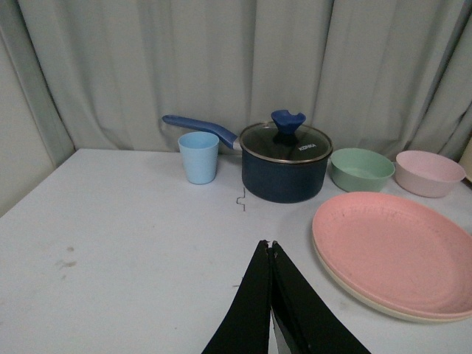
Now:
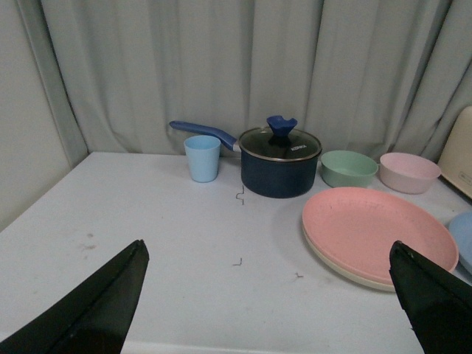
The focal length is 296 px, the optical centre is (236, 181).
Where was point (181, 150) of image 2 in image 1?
[176, 147]
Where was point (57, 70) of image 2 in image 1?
[33, 58]
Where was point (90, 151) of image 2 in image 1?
[76, 148]
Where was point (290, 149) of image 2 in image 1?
[298, 148]
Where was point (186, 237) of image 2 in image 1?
[179, 250]
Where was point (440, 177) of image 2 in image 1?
[464, 180]
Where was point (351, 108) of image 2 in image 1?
[365, 101]
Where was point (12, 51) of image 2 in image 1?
out of view
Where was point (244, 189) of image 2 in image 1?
[245, 192]
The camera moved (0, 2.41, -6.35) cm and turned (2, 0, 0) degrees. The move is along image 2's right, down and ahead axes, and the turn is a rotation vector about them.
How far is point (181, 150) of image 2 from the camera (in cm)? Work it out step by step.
Match in image 1: (176, 147)
Lens distortion: small
With the camera's turn undone = (176, 147) rotated by (-2, 0, 0) degrees = (176, 157)
Parallax in y = 157 − 150 = 7 px, too small to triangulate
Estimated depth ≈ 73.8 cm
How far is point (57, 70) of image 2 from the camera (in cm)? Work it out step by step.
Match in image 1: (33, 58)
Lens distortion: small
With the camera's turn undone = (33, 58) rotated by (-2, 0, 0) degrees = (36, 70)
Parallax in x = 36 − 57 = -21 px
Pixels from centre = 36 − 236 = -200 px
Depth = (focal length × move right − pixels from centre × move ahead) ÷ parallax = (296 × 0 − (-200) × (-6.35)) ÷ (-21) = (0 − 1270) ÷ (-21) = -1270 ÷ (-21) = 60.5 cm
